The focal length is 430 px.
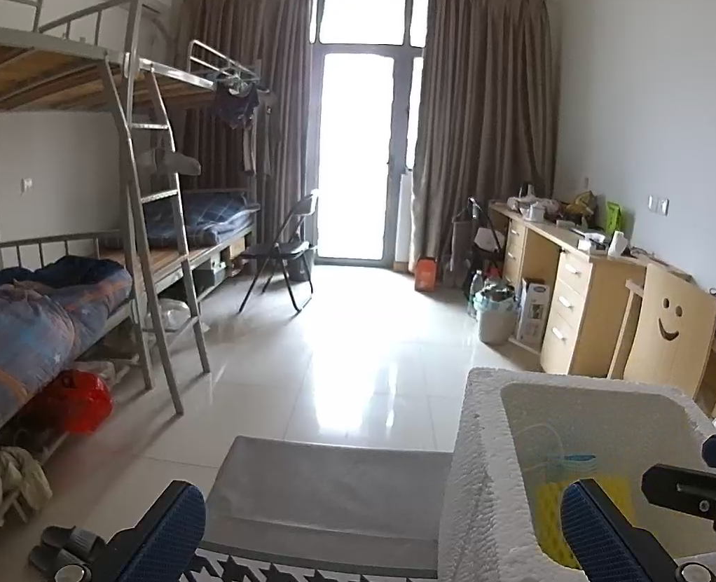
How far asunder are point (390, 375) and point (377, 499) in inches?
65.91

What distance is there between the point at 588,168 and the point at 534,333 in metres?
1.24

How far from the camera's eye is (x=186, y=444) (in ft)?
4.60

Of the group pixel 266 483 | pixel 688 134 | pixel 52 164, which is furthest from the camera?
pixel 52 164

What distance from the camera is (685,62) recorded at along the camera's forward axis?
1.39 meters

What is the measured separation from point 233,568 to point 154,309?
4.470 ft

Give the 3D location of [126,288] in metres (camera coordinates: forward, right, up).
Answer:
(1.495, -0.889, 0.036)

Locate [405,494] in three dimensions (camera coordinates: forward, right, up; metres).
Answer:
(0.342, 0.041, -0.175)

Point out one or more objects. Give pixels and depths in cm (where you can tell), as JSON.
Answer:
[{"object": "bunk bed", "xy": [136, 139]}, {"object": "sleeve", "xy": [551, 511], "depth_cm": 22.5}, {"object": "box", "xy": [477, 501]}]

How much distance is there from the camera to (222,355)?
82.12 inches

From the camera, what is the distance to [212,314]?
2.57 m

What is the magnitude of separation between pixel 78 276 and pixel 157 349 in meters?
0.61

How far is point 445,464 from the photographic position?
38.0cm

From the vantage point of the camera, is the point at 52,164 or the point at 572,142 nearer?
the point at 52,164

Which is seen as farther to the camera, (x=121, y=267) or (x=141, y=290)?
(x=141, y=290)

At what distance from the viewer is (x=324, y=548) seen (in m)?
0.28

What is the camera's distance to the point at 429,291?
315.4cm

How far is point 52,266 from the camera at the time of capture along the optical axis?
4.769 ft
